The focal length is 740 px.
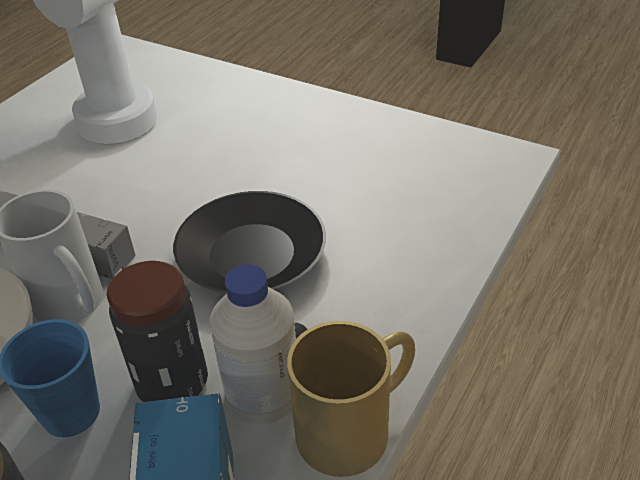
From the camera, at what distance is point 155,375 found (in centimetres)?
57.5

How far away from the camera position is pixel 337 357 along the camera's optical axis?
575mm

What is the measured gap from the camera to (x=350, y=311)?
683 mm

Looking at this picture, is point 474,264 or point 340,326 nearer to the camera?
point 340,326

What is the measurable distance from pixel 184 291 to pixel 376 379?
16.1 centimetres

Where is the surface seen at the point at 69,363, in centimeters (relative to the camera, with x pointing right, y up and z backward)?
(-20.5, -10.1, -60.8)

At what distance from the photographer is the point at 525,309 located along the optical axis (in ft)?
4.971

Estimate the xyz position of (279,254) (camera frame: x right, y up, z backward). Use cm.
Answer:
(-4.0, -1.4, -73.8)

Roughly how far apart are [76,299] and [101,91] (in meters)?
0.306

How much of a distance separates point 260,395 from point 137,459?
11.5 centimetres

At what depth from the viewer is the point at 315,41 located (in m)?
2.402

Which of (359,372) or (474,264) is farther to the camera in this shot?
(474,264)

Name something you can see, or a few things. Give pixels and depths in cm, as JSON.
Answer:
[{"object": "mug", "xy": [50, 255], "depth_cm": 63.0}, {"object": "plate", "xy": [249, 238], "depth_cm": 75.7}]

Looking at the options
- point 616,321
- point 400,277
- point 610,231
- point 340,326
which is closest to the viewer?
point 340,326

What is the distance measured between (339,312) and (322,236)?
0.279ft

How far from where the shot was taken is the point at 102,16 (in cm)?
81.5

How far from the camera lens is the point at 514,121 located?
6.621 ft

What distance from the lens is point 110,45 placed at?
83.9cm
